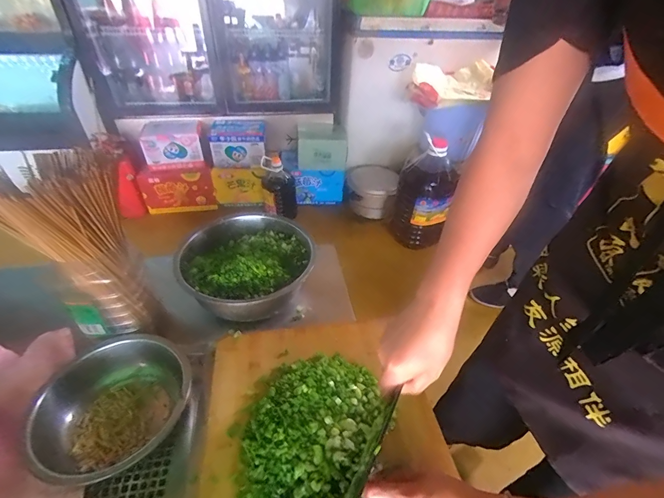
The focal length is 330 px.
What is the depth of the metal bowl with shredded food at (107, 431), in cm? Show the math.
Endpoints: (31, 471), (183, 354)
True span ≈ 26.0 cm
Span in pixels = √((183 - 31)² + (471 - 354)²) = 192 px
Distance = focal length × true span / span in pixels = 330 × 26.0 / 192 = 44.7 cm
